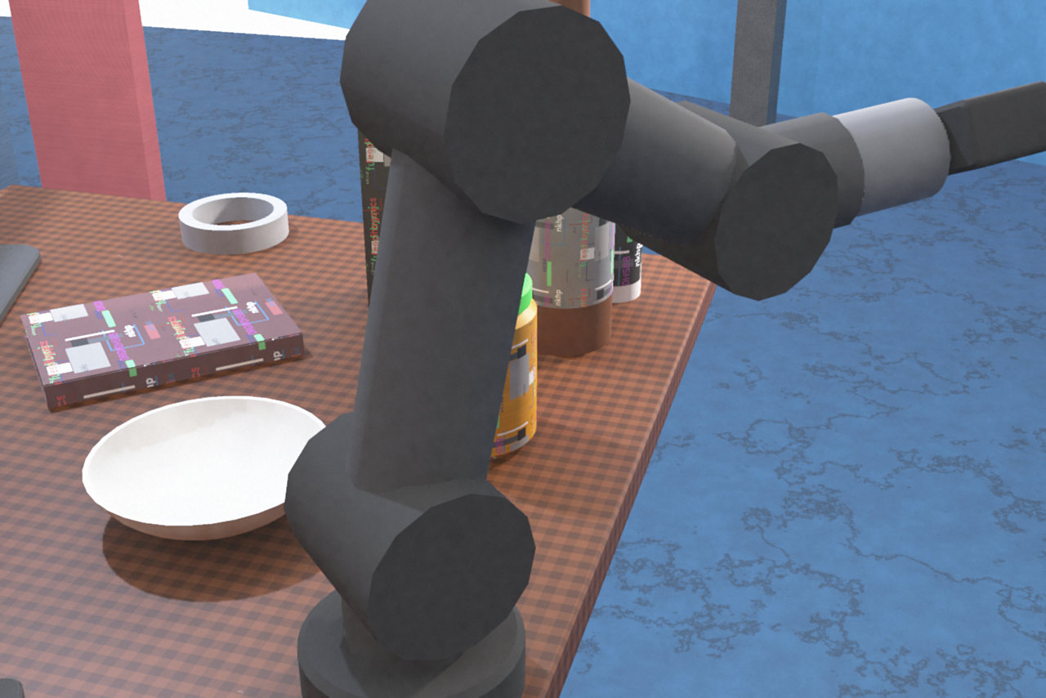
What's the length of the vector from the book at pixel (158, 338) to the bowl at pixel (200, 466)? Round it.
7 inches
Give me the range from the camera to point (139, 296). Round it.
40 inches
Point (598, 243) from point (193, 274), distance? Round it.
15 inches
